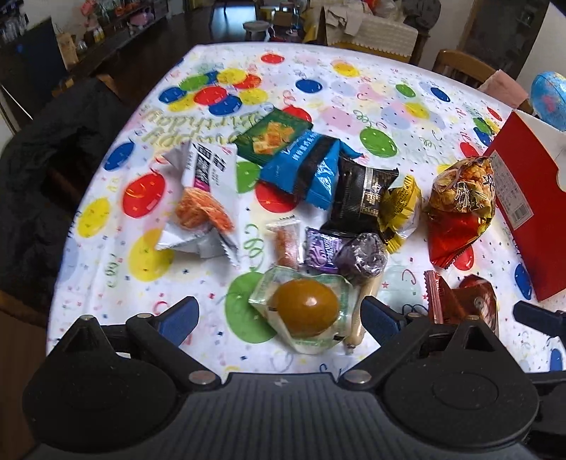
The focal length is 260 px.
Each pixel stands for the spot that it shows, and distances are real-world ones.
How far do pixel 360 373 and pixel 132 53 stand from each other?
321.4 cm

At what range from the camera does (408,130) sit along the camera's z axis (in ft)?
0.99

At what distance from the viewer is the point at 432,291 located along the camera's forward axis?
0.511 feet

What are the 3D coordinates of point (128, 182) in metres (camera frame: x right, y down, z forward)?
(-0.151, -0.053, 0.229)

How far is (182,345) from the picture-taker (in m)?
0.16

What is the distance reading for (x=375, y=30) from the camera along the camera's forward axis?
1.34m

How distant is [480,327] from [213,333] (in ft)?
0.52

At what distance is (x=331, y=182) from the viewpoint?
0.20m

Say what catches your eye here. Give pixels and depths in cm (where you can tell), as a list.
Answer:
- bench (377, 36): 138.9 cm
- clear-wrapped brown snack (305, 308)

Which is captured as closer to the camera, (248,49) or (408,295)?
(408,295)

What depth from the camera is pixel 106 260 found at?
0.19m

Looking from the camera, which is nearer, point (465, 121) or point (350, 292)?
point (350, 292)

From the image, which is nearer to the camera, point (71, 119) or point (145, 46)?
point (71, 119)

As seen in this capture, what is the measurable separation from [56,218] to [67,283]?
5.90 inches

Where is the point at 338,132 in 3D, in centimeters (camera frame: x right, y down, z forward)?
(6.6, -11.8, 28.2)

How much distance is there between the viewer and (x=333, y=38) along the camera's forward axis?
4.768 ft

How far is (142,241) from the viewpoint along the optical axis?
20.0cm

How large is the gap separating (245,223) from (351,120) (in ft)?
0.64
